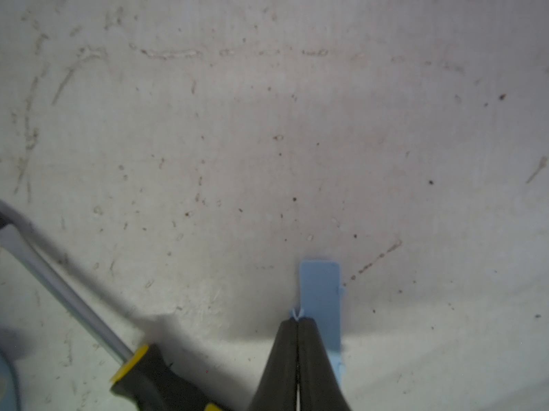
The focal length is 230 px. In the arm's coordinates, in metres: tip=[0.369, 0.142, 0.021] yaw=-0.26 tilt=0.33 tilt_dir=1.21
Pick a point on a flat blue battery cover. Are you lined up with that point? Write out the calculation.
Flat blue battery cover: pixel (320, 291)
Going straight down, the gripper lands at: (296, 332)
Error right in the image ≈ 0.010 m
Error up in the image ≈ 0.014 m
Image right, in the arm's axes = (cos(yaw), sin(yaw)) = (cos(-0.26), sin(-0.26)) = (0.966, -0.257)
Image up, in the arm's axes = (-sin(yaw), cos(yaw)) = (0.257, 0.966)
Move = error right × image right + error up × image up = 0.010 × (0.966, -0.257) + 0.014 × (0.257, 0.966) = (0.013, 0.011) m
Target = tip + move = (0.369, 0.142) + (0.013, 0.011) = (0.382, 0.153) m
Distance to move = √(0.013² + 0.011²) = 0.017 m
Lined up (within 0.02 m)? 0.017 < 0.02, so yes
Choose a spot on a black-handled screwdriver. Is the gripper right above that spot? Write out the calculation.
Black-handled screwdriver: pixel (74, 298)
Going straight down, the gripper lands at: (296, 332)
Error right in the image ≈ -0.091 m
Error up in the image ≈ 0.012 m
Image right, in the arm's axes = (cos(yaw), sin(yaw)) = (cos(-0.26), sin(-0.26)) = (0.966, -0.257)
Image up, in the arm's axes = (-sin(yaw), cos(yaw)) = (0.257, 0.966)
Move = error right × image right + error up × image up = -0.091 × (0.966, -0.257) + 0.012 × (0.257, 0.966) = (-0.085, 0.035) m
Target = tip + move = (0.369, 0.142) + (-0.085, 0.035) = (0.284, 0.177) m
Distance to move = √((-0.085)² + 0.035²) = 0.092 m
Lined up (within 0.02 m)? 0.092 ≥ 0.02, so no
